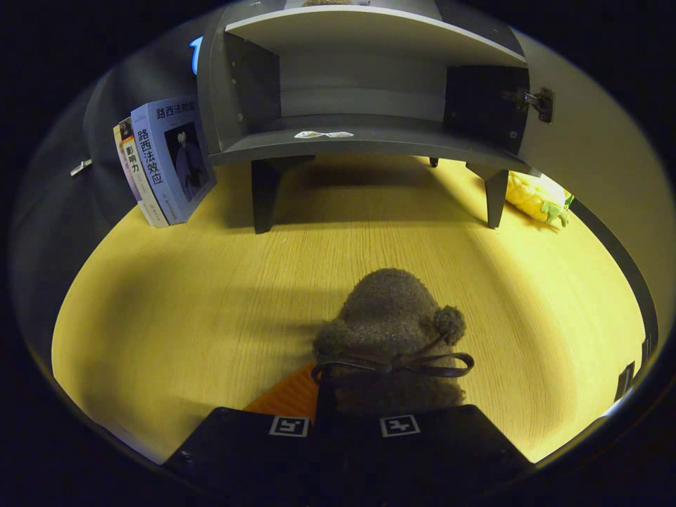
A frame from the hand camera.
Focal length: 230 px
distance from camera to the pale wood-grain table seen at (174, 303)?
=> About 0.187 m.
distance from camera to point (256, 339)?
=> About 0.166 m.
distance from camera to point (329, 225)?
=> About 0.278 m.
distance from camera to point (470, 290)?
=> About 0.199 m.
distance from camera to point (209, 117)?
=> About 0.151 m.
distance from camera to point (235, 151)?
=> About 0.174 m.
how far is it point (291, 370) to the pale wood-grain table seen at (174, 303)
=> About 0.144 m.
